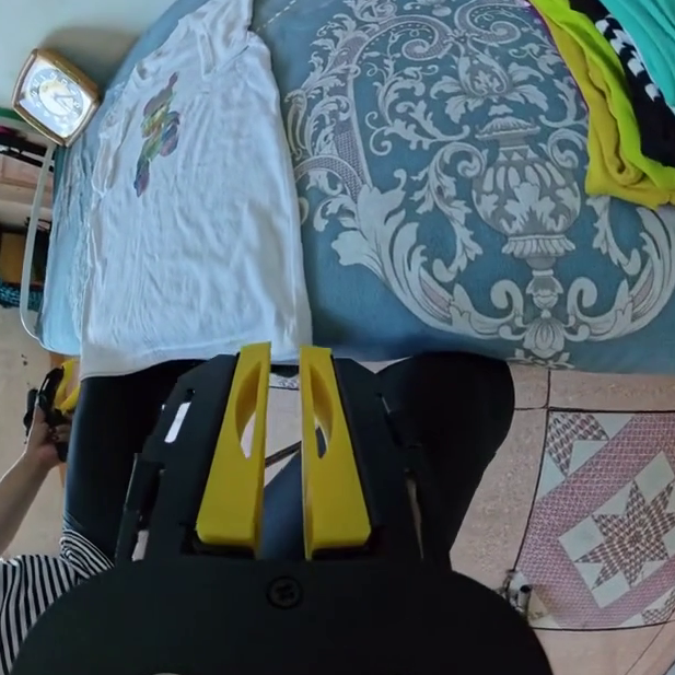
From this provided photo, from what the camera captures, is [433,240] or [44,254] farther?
[44,254]

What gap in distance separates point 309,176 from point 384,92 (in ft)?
0.37

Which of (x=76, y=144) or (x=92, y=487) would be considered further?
(x=76, y=144)

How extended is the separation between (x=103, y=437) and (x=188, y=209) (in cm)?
42.5

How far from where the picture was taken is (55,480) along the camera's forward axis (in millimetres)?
2400

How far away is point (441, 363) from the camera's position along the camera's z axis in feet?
0.76

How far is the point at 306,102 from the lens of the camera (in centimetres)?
28.6

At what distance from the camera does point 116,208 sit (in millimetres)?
529

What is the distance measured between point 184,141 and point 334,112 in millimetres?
287

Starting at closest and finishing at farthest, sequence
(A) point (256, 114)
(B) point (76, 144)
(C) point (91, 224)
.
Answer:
(A) point (256, 114) < (C) point (91, 224) < (B) point (76, 144)

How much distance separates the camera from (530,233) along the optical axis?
18.2cm

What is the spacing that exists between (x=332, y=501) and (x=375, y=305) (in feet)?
0.61

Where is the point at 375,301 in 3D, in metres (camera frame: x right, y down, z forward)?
(0.030, -0.028, 0.237)

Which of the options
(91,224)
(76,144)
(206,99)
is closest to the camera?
(206,99)

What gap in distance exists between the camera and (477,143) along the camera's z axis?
0.658ft

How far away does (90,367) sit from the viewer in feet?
1.58

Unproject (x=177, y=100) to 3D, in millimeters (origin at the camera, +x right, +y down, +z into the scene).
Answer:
(-281, -462, 429)

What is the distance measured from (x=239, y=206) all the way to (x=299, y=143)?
0.10 m

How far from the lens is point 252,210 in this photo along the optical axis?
30.6cm

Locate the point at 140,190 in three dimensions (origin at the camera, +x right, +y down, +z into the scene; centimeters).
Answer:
(-36.5, -29.0, 46.8)

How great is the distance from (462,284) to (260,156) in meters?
0.26

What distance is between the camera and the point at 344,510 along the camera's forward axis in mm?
62

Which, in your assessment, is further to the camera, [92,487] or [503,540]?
[503,540]
